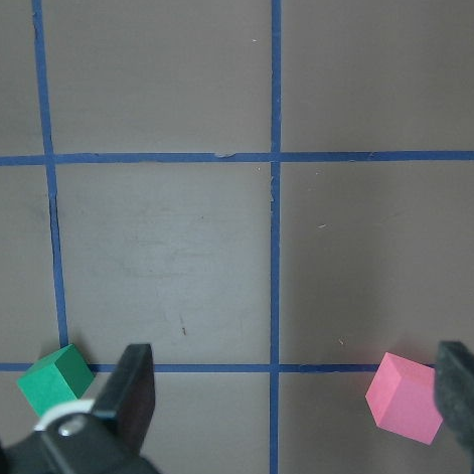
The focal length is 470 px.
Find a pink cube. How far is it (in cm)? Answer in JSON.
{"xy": [406, 399], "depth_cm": 46.8}
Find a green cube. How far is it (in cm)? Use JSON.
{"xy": [55, 377], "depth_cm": 48.0}
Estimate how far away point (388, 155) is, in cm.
49.1
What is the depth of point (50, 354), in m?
0.53
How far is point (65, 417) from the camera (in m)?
0.10
